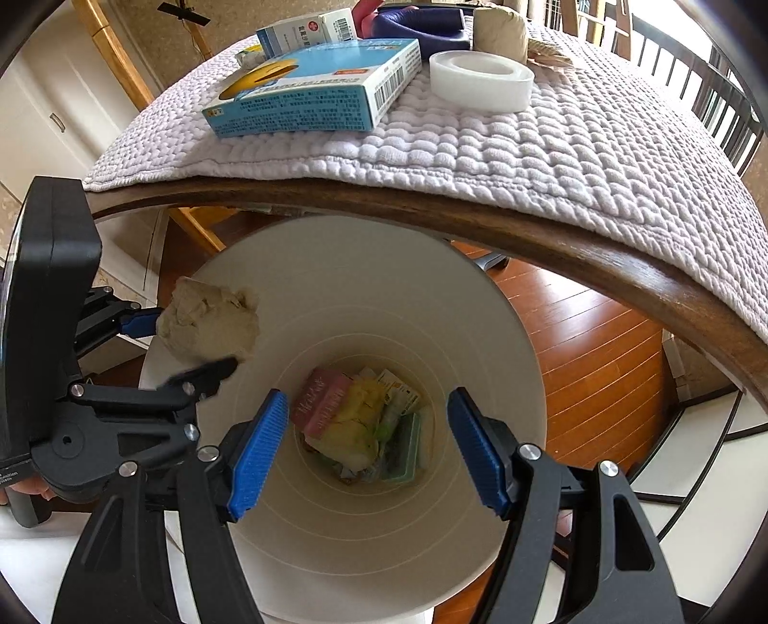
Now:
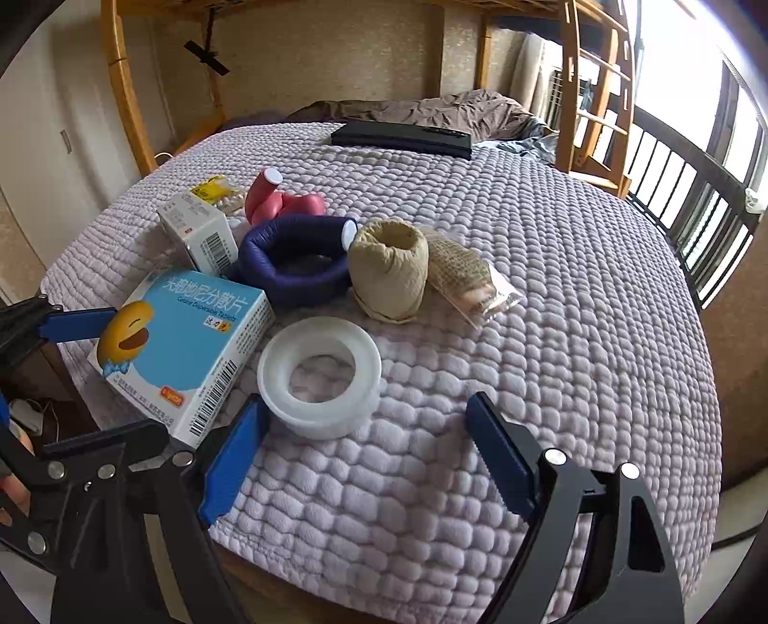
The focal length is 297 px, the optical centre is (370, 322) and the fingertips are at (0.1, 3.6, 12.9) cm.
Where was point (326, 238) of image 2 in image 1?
[447, 19]
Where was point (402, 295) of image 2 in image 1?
[519, 43]
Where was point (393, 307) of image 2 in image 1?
[515, 52]
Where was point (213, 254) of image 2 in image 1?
[342, 34]
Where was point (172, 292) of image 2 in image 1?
[311, 51]
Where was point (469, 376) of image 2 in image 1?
[580, 100]
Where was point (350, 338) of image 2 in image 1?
[495, 59]
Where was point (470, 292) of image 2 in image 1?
[558, 55]
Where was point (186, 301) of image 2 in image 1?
[335, 48]
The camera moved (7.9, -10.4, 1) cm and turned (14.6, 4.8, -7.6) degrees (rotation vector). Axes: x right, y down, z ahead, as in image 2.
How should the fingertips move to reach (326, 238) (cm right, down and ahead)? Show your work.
Same point in image 1: (447, 19)
Lens distortion: too large to triangulate
Depth by eye ≈ 13.8 cm
Right of the camera ≈ -2.1 cm
Down from the camera ≈ -4.1 cm
Offset = (right, down, depth) - fingertips = (-2.1, -4.1, 13.8) - (0.1, 3.6, 12.9) = (-2.2, -7.7, 0.9) cm
Would closing now pinch that exact spot? no
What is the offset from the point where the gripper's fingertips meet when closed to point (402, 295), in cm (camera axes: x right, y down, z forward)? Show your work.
Same point in image 1: (519, 43)
Lens distortion: too large to triangulate
Depth by eye ≈ 12.7 cm
Right of the camera = (x - centre x) · depth / focal length = (402 - 370) · 12.7 / 297 = 1.4 cm
Down from the camera = (y - centre y) · depth / focal length = (295 - 322) · 12.7 / 297 = -1.2 cm
Offset = (right, down, depth) - fingertips = (1.4, -1.2, 12.7) - (0.1, 3.6, 12.9) = (1.3, -4.8, -0.2) cm
Would closing now pinch that exact spot? no
